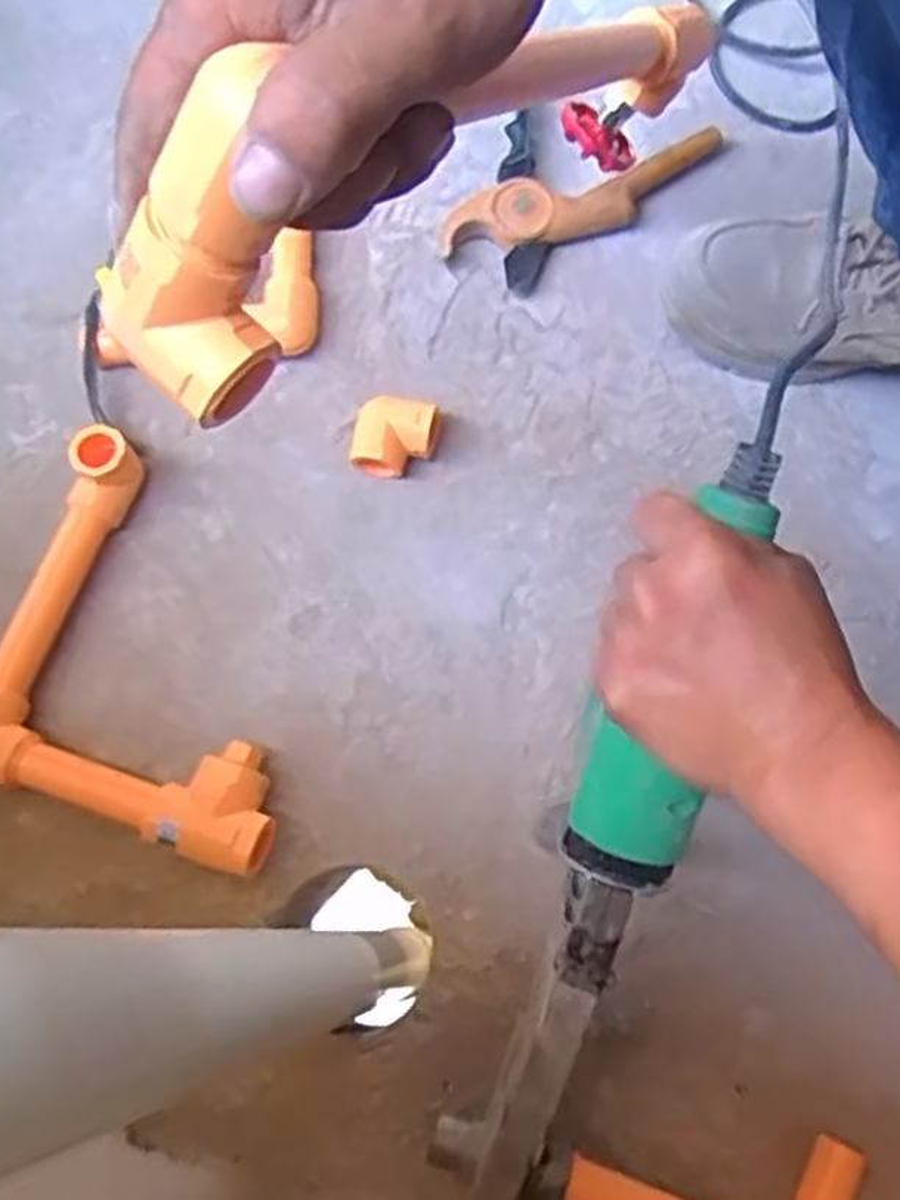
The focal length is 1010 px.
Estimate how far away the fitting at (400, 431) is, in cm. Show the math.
Edge pixels: (351, 436), (437, 436)
Real size ≈ 5.6 cm
Size in the image = 437 - 351 = 86 px
Depth = focal length × real size / size in the image = 1010 × 5.6 / 86 = 65.8 cm
